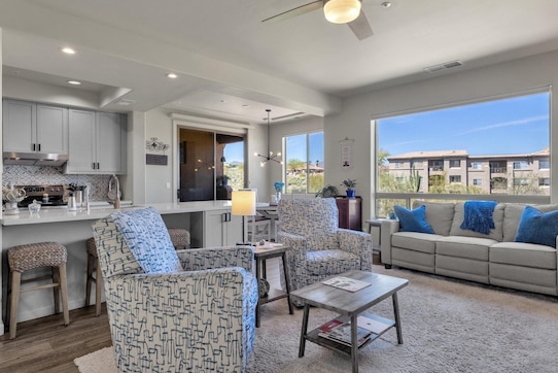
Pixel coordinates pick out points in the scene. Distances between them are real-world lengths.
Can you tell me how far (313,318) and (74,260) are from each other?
91.4 inches

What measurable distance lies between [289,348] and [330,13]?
7.57 feet

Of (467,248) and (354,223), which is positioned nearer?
(467,248)

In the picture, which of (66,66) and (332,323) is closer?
(332,323)

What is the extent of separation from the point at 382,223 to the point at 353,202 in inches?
42.4

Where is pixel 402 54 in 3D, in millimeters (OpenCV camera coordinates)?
(1502, -1611, 3905)

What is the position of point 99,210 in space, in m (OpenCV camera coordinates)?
(-1.83, 0.25, 3.41)

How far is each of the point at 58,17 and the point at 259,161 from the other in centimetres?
562

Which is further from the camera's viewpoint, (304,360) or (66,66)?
(66,66)

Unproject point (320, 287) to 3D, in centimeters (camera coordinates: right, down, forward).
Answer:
(30, 71, 229)

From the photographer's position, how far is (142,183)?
19.9 ft

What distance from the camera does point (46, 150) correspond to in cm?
532

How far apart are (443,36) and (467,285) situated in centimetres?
276

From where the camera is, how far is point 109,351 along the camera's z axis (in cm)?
234

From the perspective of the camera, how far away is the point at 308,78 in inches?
191

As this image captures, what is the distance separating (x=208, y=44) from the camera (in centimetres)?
365

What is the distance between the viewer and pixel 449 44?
11.9 ft

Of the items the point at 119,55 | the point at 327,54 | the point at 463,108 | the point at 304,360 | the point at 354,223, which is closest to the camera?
the point at 304,360

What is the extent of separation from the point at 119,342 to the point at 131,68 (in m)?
2.88

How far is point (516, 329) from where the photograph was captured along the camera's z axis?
8.35 feet

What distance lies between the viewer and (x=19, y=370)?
85.4 inches

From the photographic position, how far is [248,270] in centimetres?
263

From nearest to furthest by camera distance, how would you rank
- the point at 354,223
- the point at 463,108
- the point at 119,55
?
the point at 119,55 → the point at 463,108 → the point at 354,223
